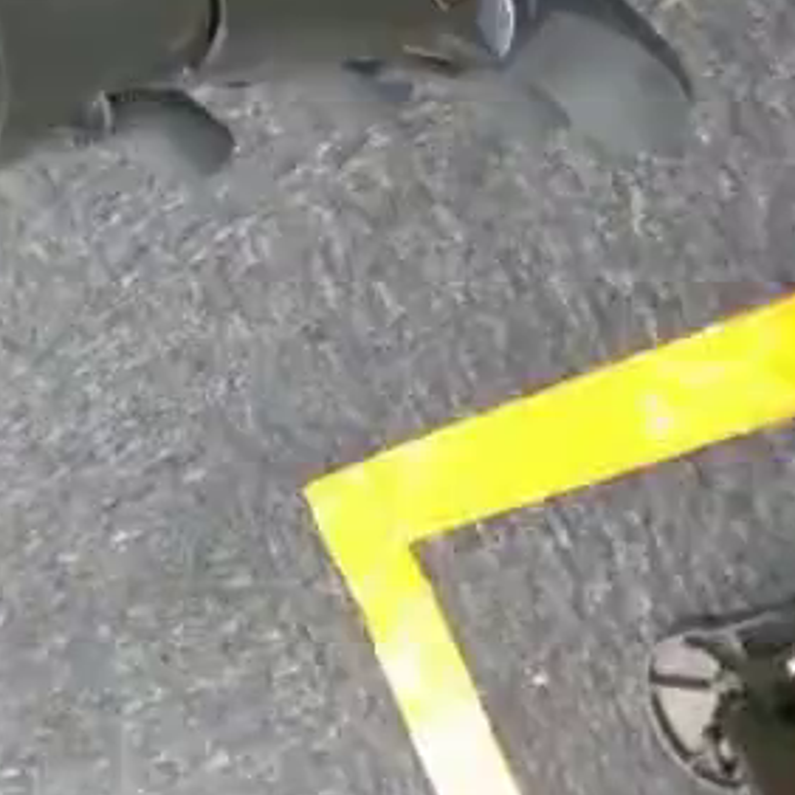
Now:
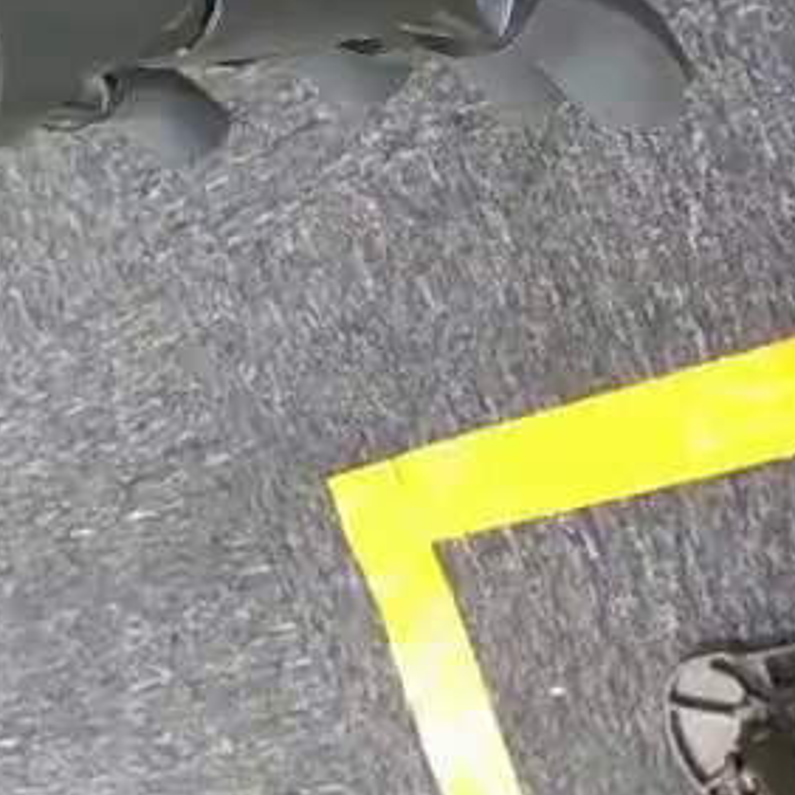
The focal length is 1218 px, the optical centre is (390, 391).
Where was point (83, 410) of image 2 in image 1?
[60, 436]
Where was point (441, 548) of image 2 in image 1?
[417, 547]
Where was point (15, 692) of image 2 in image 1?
[13, 721]
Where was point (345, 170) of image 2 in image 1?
[299, 182]
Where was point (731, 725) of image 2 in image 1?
[708, 700]
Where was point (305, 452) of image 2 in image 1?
[280, 461]
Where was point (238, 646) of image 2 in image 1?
[228, 659]
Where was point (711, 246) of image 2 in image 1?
[656, 232]
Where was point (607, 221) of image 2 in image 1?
[554, 214]
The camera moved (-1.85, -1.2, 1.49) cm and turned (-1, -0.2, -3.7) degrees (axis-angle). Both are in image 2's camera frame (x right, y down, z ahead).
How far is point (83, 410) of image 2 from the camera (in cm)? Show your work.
Match in image 1: (60, 436)
Lens distortion: small
With the camera's turn undone = (60, 436) rotated by (1, 0.2, 3.7) degrees = (63, 393)
Shift in x = 63 - 83 = -20 px
Pixels from centre = 63 - 390 = -327 px
Depth = (focal length * move right - pixels from centre * move ahead) / shift = (1218 * (-1.85) - (-327) * 1.49) / (-20) = (-2253.3 - (-487.23)) / (-20) = -1766.07 / (-20) = 88.3 cm
